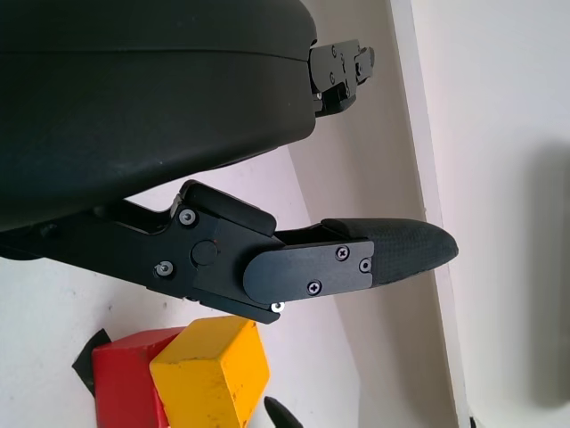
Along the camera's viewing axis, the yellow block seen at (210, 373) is 175 millimetres out.
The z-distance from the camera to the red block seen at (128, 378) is 191 millimetres.
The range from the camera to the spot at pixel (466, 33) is 581 millimetres.
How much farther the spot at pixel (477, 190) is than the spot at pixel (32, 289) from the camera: 506 millimetres.
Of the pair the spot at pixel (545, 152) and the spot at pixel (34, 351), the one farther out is the spot at pixel (545, 152).
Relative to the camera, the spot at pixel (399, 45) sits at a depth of 575 millimetres.
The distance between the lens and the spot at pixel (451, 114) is 634 millimetres.
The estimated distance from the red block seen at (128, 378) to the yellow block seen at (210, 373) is 52 millimetres.
